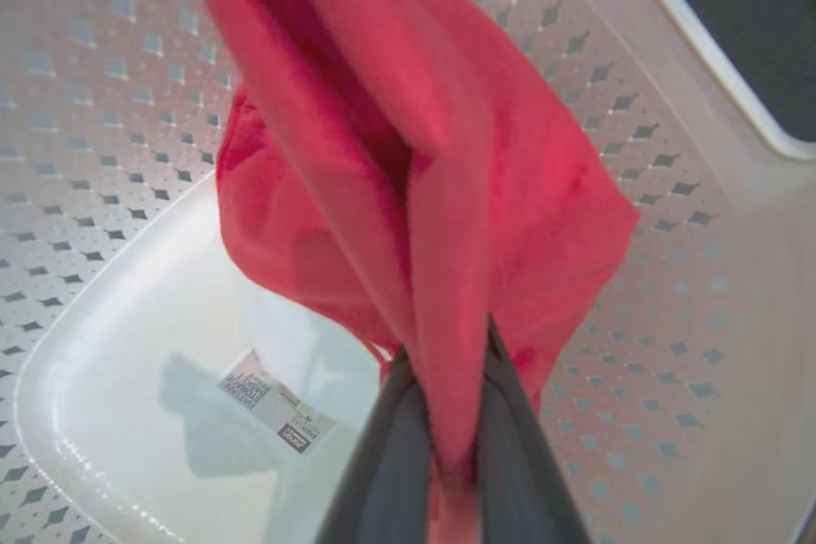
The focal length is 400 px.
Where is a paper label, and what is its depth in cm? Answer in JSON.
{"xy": [276, 403], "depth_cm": 20.2}
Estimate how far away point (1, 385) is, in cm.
13.7
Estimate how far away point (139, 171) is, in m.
0.131
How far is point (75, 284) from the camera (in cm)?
14.5
